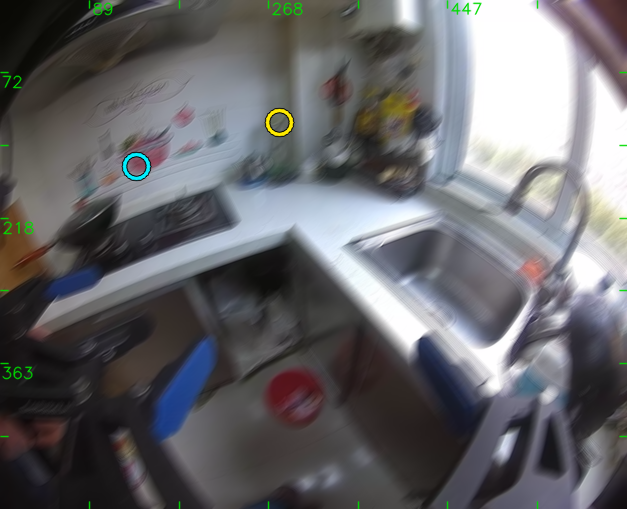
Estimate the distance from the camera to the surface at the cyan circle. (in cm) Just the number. 75
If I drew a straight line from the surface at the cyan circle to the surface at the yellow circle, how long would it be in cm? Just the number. 65
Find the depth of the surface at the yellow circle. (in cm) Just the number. 87
